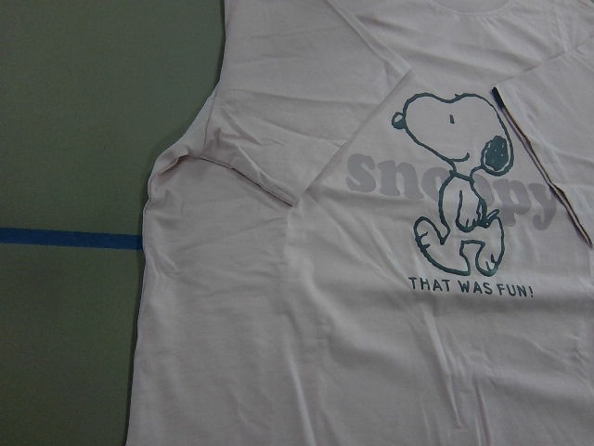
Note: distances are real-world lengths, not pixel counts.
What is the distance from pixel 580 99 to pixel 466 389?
1.046 ft

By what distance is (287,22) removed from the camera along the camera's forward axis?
0.367 m

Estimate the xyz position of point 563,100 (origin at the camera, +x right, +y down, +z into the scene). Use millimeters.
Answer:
(267, -125, 432)

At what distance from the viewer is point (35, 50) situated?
306 millimetres

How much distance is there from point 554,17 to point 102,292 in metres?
0.514

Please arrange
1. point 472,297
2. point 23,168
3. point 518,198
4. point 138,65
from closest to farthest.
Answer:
point 23,168
point 138,65
point 472,297
point 518,198

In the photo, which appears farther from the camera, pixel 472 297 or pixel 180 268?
pixel 472 297

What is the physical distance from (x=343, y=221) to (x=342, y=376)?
0.114m

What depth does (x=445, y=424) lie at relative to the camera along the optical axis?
31.9cm

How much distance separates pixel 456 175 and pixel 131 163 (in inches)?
10.40

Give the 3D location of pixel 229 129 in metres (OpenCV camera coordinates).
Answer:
(-0.052, -0.073, 0.329)

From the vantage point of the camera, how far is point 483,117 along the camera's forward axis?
0.399 metres

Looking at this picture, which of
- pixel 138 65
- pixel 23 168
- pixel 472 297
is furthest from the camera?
pixel 472 297

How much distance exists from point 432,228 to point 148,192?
0.730 ft

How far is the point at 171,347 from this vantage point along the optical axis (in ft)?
0.925

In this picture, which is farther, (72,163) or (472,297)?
(472,297)

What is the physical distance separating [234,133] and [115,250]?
0.121 metres

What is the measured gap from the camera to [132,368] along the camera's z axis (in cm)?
27.5

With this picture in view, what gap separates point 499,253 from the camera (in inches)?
14.50

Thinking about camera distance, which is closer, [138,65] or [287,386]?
[287,386]

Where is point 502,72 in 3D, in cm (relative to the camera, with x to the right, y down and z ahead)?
(19.9, -14.8, 41.9)

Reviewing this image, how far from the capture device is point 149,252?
0.960ft

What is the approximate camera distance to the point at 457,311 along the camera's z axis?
0.342m
